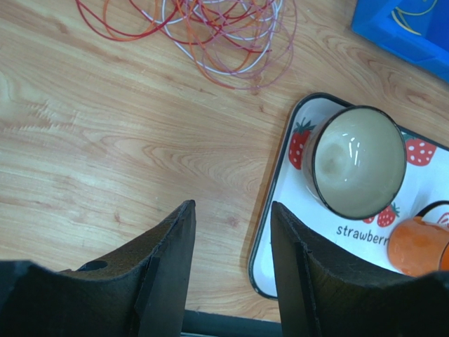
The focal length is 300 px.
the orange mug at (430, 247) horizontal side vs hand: Right
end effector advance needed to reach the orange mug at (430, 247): 9 cm
